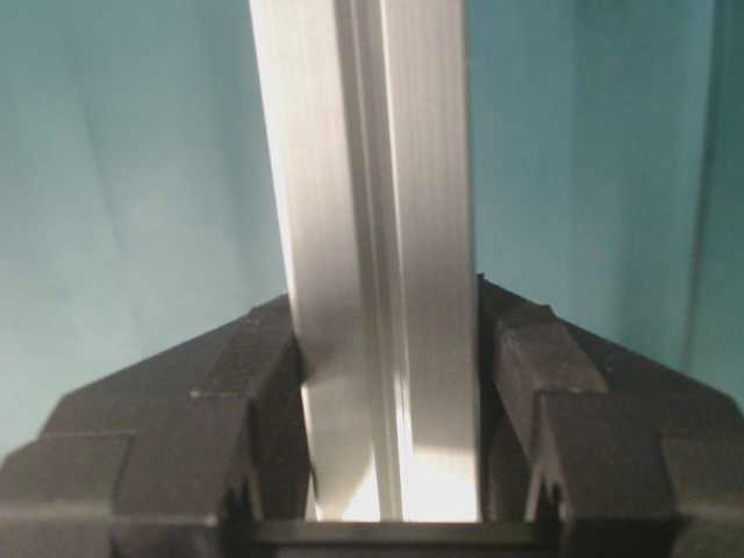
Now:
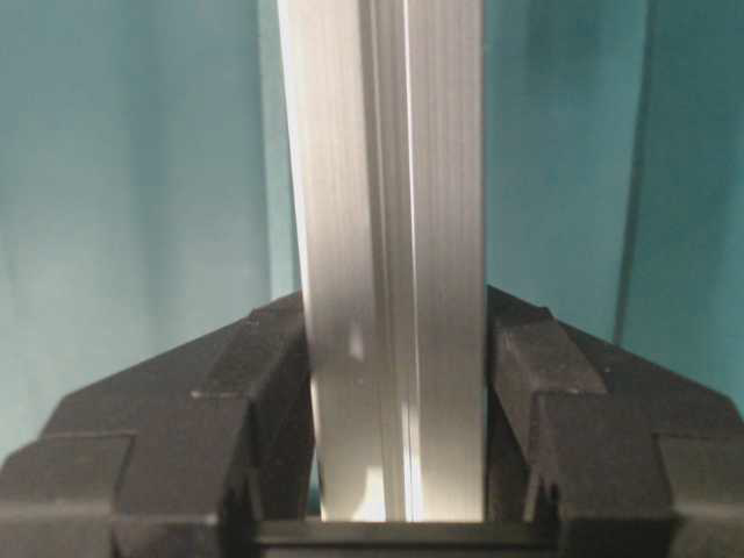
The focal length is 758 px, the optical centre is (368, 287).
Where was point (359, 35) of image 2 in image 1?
out of view
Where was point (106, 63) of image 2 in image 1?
out of view
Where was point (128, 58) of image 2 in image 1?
out of view
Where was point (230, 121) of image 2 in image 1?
hidden
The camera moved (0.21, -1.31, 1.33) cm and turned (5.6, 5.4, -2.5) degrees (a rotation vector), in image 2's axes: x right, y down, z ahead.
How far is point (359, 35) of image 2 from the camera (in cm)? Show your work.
In image 1: out of view, so can't triangulate
Depth by eye: about 10.7 cm
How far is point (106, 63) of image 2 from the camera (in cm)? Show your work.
In image 1: out of view, so can't triangulate
Depth by eye: about 34.5 cm
